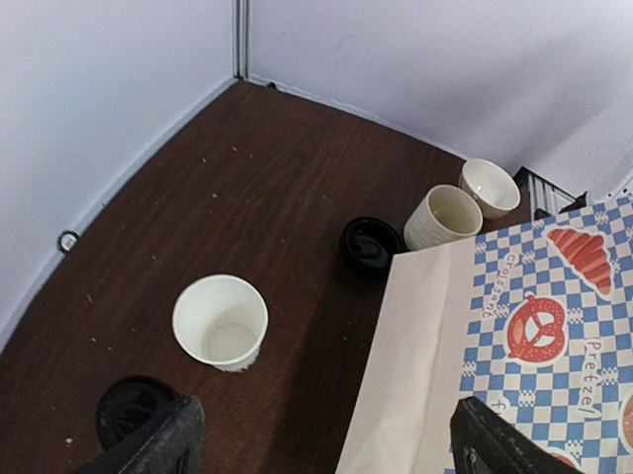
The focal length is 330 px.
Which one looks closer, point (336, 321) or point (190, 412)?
point (190, 412)

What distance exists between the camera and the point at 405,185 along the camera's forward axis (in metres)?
0.570

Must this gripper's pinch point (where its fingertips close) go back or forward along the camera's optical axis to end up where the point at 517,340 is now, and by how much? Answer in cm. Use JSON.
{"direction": "forward", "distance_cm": 12.0}

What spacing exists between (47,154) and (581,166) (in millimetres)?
1000

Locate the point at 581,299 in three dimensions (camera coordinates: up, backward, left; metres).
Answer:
(-0.039, -0.193, -0.188)

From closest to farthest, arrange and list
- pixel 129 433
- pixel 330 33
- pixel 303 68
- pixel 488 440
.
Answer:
pixel 488 440 → pixel 129 433 → pixel 330 33 → pixel 303 68

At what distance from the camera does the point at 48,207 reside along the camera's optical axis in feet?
1.235

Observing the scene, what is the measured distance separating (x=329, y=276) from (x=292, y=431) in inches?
8.24

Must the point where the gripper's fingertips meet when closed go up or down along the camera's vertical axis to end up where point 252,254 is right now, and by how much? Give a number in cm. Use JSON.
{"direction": "up", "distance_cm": 4.3}

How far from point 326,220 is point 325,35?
417mm

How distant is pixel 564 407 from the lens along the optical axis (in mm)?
161

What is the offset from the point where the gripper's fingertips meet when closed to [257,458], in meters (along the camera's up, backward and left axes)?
(-0.183, -0.221, 0.076)

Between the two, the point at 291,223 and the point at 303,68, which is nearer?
the point at 291,223

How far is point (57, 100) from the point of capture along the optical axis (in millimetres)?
321

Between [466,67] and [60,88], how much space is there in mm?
690

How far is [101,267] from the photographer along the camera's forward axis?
1.330ft

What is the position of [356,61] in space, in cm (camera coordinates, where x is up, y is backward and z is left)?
(39.3, -63.0, -6.7)

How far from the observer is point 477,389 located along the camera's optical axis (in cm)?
21.3

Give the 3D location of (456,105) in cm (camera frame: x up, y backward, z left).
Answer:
(29.9, -62.2, -27.7)

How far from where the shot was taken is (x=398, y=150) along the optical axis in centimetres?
62.0

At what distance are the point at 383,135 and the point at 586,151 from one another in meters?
0.464

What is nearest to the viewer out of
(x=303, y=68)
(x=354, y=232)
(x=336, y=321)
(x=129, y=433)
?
(x=129, y=433)

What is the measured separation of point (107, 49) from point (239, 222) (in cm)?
34.3

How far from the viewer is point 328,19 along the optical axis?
0.570 metres

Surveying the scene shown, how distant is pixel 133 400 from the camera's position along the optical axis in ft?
0.736

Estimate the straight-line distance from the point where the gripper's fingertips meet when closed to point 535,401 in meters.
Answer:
0.172
